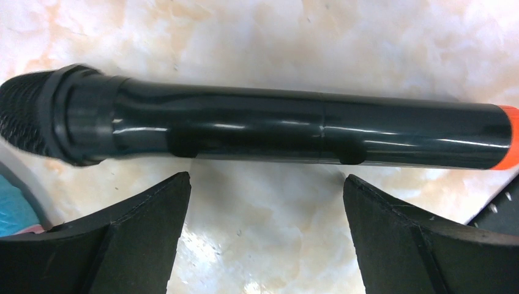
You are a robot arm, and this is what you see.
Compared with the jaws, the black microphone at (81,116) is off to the left.
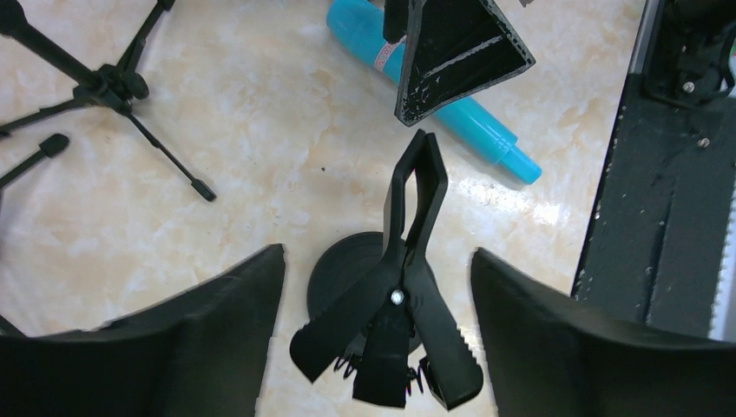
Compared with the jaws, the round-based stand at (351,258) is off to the left.
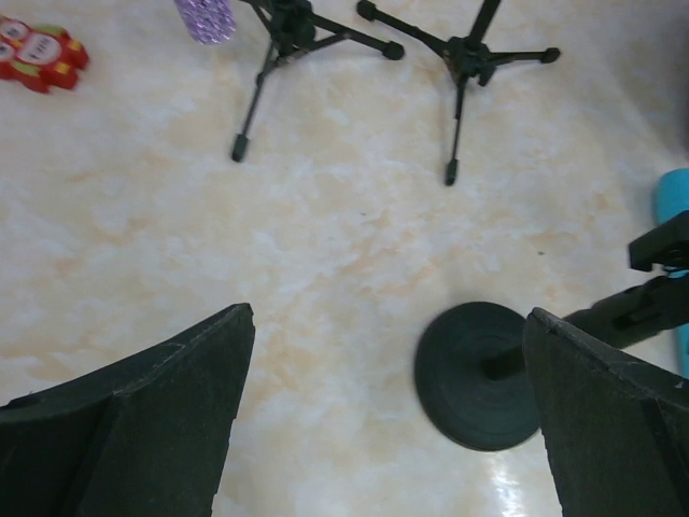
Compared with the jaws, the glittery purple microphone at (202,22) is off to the left.
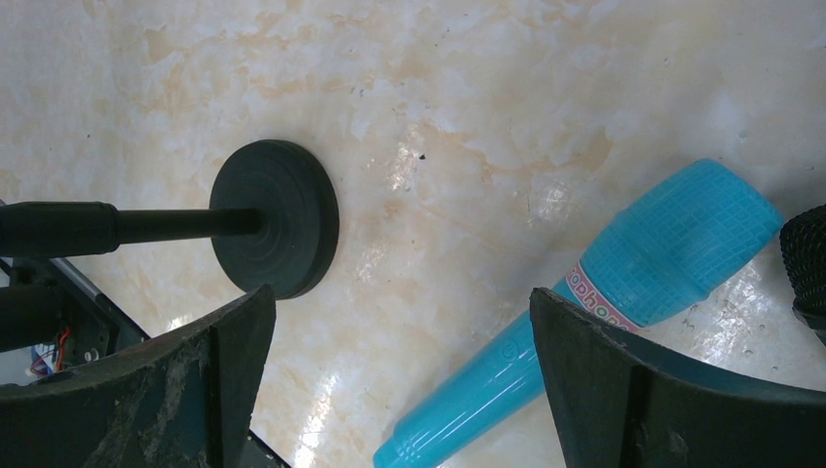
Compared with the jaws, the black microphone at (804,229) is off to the right.
